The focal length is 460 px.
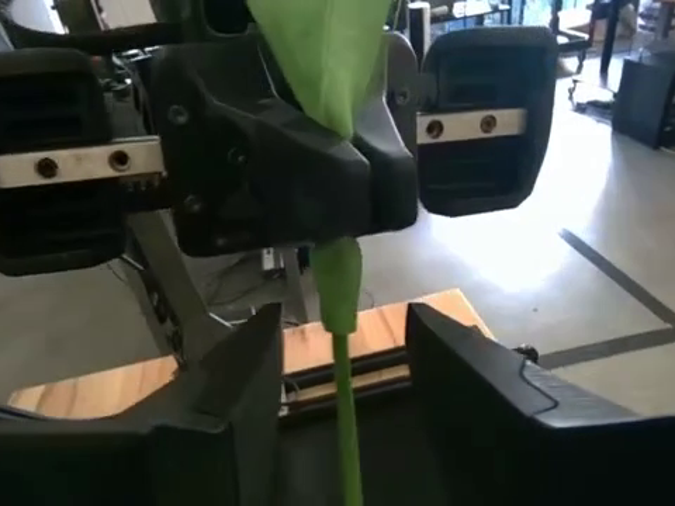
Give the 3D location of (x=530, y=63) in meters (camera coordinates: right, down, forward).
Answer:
(0.064, -0.063, 0.155)

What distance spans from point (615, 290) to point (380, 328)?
65.00 inches

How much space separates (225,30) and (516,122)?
10.5cm

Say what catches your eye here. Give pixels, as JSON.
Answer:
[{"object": "stem", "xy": [343, 409]}]

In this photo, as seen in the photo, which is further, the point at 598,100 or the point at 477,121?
the point at 598,100

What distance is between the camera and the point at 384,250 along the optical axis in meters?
2.454

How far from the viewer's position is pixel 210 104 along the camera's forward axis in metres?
0.114

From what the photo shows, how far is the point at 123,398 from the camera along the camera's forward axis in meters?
0.668

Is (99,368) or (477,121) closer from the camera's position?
(477,121)

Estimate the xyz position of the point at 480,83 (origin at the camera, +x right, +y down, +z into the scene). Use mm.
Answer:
(49, -58, 158)

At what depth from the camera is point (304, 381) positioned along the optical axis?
64.7 cm

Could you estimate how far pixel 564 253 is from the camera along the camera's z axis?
222.3 cm

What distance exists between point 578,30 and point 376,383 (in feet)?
16.957

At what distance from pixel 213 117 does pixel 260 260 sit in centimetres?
201.1

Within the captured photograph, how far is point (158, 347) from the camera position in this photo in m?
1.878

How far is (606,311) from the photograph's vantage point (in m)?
1.882

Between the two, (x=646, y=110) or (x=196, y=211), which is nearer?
(x=196, y=211)

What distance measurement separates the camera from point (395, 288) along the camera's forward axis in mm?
2170
